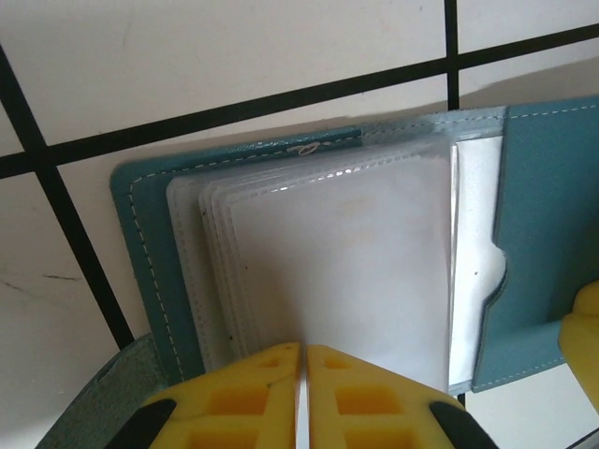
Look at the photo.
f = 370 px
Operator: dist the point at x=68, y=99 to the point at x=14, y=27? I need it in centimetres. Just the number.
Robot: 1.3
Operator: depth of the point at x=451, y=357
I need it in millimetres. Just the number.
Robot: 129
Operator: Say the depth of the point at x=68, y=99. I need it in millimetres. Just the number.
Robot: 70
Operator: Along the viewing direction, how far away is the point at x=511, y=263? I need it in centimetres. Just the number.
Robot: 11.9
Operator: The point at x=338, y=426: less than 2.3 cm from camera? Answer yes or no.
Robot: No.
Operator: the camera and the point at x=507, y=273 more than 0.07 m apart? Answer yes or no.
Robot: Yes.
